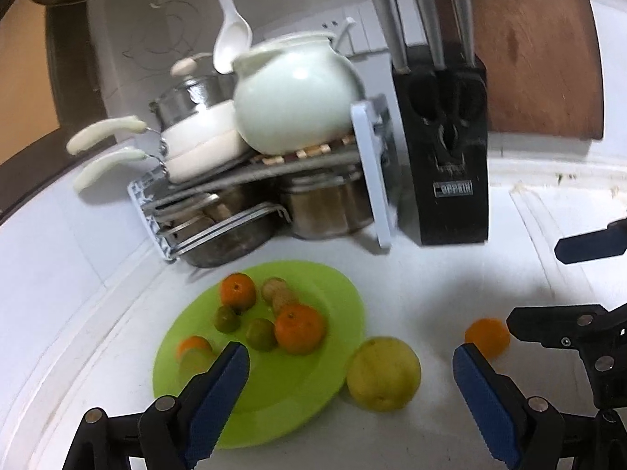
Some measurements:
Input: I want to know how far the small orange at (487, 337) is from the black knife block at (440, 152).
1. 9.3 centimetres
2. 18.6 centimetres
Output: 2
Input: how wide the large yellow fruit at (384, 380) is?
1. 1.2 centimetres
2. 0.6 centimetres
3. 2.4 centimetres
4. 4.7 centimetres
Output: 4
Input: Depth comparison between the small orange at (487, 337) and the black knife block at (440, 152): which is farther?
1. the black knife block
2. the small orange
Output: 1
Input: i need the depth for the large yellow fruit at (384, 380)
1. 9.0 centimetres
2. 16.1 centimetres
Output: 2
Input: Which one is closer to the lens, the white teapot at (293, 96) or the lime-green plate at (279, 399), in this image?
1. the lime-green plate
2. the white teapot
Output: 1
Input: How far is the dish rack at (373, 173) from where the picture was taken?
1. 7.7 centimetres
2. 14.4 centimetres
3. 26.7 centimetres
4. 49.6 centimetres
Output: 3
